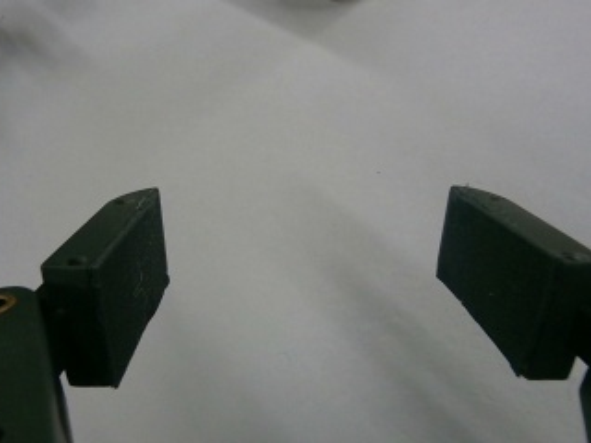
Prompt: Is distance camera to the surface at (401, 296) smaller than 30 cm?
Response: yes

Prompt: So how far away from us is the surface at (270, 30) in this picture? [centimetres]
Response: 24.5 cm

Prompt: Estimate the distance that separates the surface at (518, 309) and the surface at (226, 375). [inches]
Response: 4.2 in

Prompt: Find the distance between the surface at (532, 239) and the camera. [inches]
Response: 3.1 in

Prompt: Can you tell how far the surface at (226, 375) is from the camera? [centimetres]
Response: 15.0 cm

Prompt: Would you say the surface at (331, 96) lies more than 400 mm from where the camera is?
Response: no

